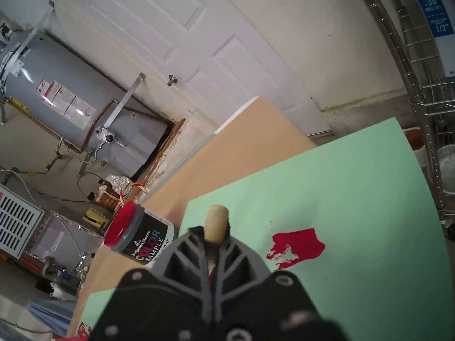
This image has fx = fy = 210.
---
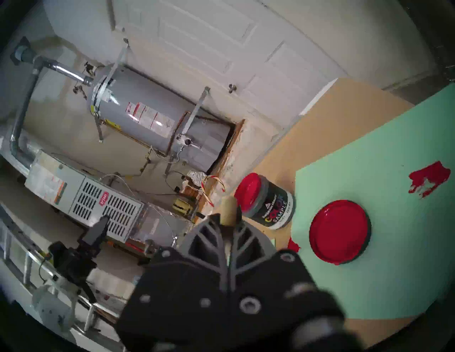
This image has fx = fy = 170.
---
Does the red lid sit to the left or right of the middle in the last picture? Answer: Right.
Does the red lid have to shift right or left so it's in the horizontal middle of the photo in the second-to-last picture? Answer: Right.
